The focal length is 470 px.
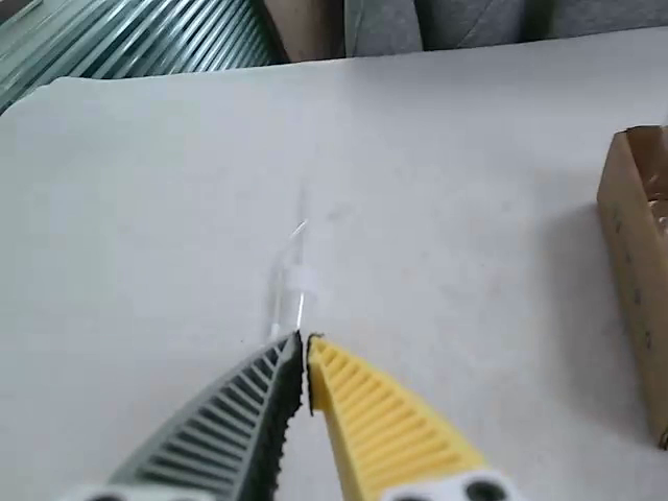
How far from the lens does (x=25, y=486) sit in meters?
0.272

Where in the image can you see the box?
(631,271)

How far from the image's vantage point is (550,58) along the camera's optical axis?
0.407 meters

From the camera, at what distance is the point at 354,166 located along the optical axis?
1.245 ft

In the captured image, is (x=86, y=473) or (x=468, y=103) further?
(x=468, y=103)

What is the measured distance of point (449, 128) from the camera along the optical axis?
381 mm

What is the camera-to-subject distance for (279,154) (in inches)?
15.95

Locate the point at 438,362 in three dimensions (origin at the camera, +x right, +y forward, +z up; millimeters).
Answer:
(58, 267, -62)

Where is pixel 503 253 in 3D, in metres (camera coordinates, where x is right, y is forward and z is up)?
(0.108, 0.304, -0.001)

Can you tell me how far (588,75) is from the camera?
383 millimetres

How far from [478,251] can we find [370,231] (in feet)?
0.247

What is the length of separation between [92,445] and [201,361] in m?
0.077

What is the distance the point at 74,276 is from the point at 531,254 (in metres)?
0.342

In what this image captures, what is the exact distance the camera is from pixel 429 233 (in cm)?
32.2

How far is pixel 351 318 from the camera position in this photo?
29.5cm

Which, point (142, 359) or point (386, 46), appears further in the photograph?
point (386, 46)

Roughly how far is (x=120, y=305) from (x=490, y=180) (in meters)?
0.283

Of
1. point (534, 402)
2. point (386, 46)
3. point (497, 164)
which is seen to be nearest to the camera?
point (534, 402)
